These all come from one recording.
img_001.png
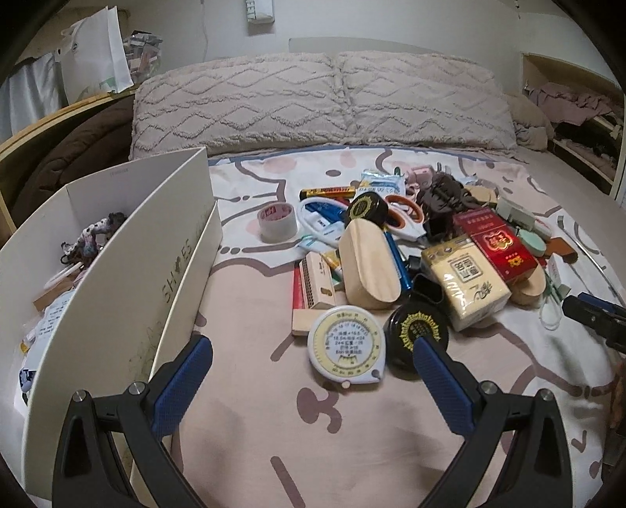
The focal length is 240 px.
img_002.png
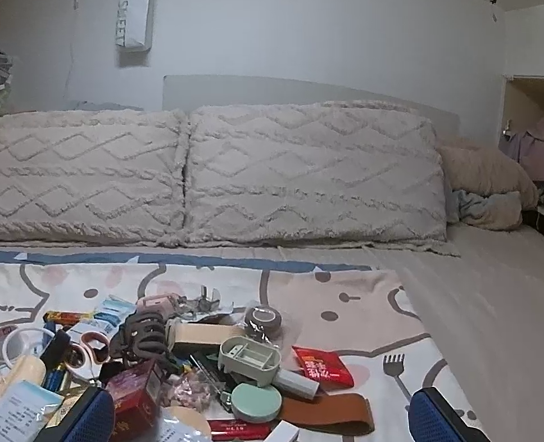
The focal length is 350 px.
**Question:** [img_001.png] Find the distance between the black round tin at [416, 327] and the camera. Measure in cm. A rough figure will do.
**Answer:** 15 cm

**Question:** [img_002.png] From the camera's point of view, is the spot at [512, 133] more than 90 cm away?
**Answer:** Yes

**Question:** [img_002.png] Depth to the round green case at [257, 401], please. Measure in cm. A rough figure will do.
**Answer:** 29 cm

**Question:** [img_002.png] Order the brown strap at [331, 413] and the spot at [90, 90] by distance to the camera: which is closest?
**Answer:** The brown strap at [331, 413]

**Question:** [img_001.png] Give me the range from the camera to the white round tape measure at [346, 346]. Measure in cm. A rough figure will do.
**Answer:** 15 cm

